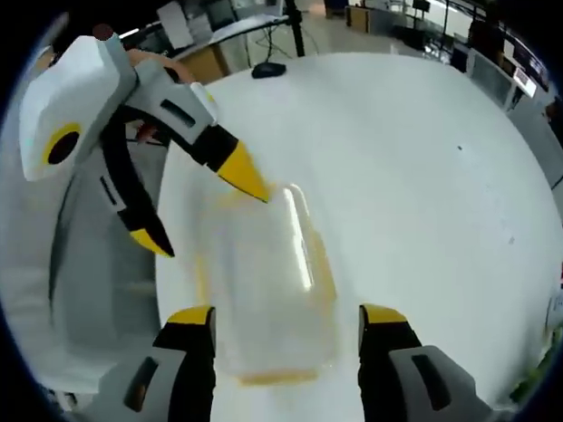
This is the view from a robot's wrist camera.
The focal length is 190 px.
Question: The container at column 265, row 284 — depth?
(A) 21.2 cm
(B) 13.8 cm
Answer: A

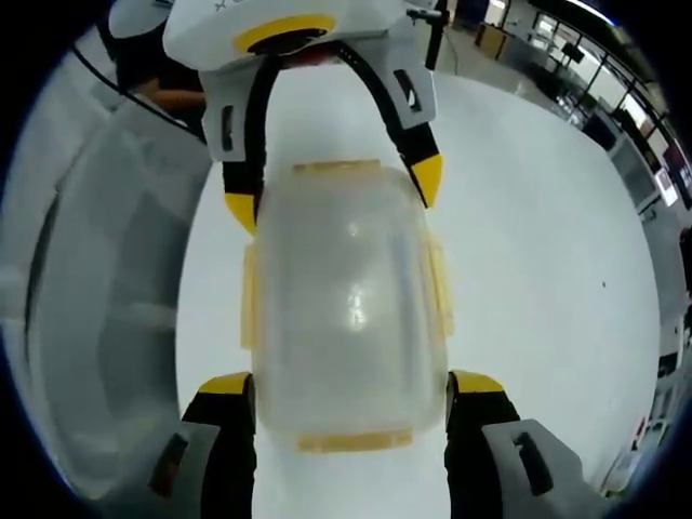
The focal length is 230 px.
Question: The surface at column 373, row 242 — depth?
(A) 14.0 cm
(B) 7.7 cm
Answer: A

